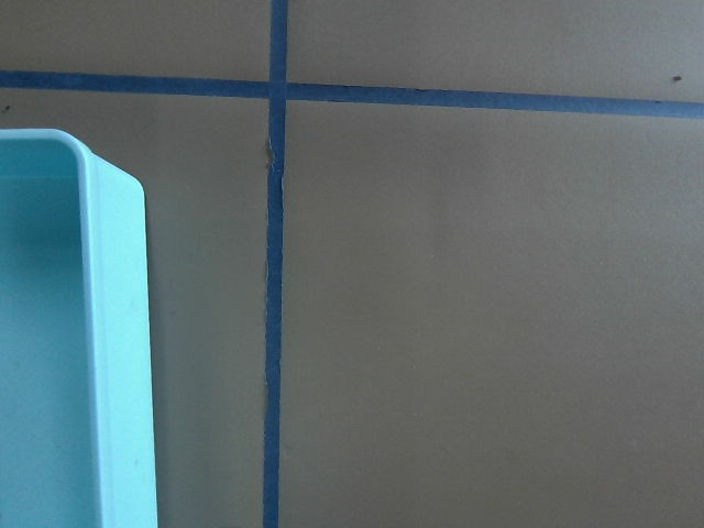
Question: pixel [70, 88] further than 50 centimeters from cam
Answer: no

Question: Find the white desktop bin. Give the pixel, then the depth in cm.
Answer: not in view

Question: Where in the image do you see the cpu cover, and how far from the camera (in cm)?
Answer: cpu cover not visible

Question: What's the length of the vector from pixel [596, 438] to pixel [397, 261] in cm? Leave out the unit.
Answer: 18.5

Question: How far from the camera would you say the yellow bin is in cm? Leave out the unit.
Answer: not in view

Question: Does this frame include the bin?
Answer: yes

